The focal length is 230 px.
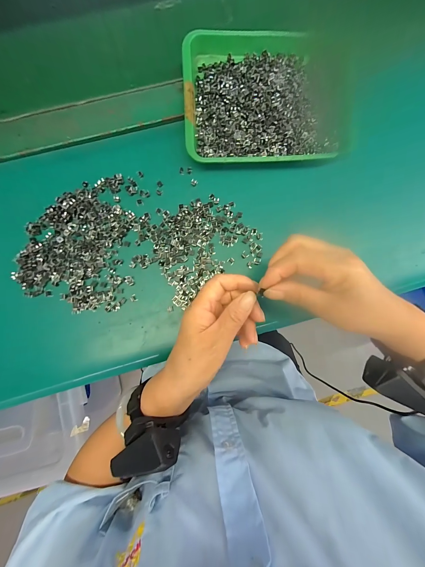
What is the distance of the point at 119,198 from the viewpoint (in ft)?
0.982

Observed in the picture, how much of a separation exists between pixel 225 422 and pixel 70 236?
0.289 m

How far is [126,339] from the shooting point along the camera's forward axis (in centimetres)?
27.8

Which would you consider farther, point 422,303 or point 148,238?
point 422,303

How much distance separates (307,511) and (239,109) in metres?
0.411

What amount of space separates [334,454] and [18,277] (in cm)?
38.6

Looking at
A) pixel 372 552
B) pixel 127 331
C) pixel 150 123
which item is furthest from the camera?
pixel 150 123

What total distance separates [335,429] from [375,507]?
0.070 meters

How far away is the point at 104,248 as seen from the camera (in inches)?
11.29

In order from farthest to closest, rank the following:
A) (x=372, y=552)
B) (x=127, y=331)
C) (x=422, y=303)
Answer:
1. (x=422, y=303)
2. (x=127, y=331)
3. (x=372, y=552)

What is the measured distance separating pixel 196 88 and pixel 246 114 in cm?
7.7

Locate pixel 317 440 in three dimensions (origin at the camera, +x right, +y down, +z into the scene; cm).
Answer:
(10.2, 15.2, 22.3)

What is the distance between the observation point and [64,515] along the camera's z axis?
0.731 feet

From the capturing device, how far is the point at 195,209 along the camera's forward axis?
296 millimetres

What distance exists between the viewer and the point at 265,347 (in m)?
0.512

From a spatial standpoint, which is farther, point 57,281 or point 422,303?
point 422,303

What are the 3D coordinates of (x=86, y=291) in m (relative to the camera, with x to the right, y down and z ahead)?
(-0.153, 0.009, 0.280)

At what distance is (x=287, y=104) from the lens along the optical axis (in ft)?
0.948

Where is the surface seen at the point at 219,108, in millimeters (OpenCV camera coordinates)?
(9, -226, 298)

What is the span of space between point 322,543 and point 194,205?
32.2 centimetres

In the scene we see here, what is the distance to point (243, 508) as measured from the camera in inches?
6.98

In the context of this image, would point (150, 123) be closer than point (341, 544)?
No

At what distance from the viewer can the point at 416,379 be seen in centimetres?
20.8
